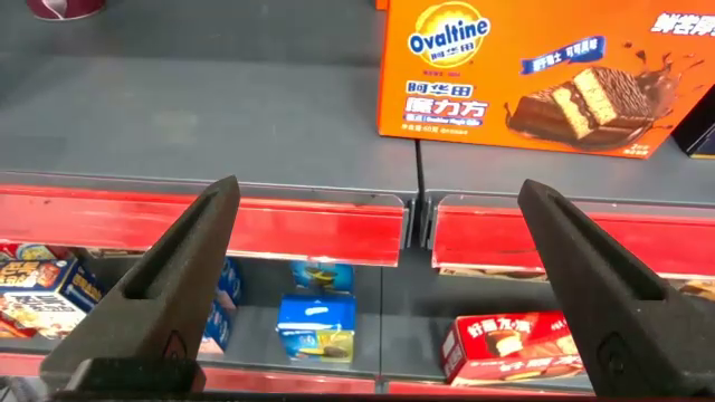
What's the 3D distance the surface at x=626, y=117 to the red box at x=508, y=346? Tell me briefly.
About 13.5 in.

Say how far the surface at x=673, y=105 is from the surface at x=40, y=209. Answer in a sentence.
It comes to 15.0 in.

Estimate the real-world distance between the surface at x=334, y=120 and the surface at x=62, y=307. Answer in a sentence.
The distance is about 18.9 in.

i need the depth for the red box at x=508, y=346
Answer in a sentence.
The depth is 18.2 in.

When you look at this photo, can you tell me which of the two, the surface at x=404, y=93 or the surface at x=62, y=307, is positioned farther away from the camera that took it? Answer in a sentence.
That would be the surface at x=62, y=307.

